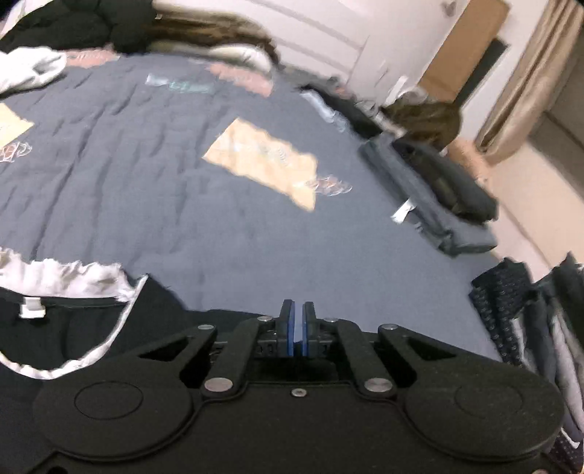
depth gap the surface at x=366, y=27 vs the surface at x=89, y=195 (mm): 898
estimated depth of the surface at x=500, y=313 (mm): 348
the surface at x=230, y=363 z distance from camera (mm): 70
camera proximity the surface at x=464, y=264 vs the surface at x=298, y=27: surface at x=464, y=264
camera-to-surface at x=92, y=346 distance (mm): 130
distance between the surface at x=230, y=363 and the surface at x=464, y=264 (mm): 551
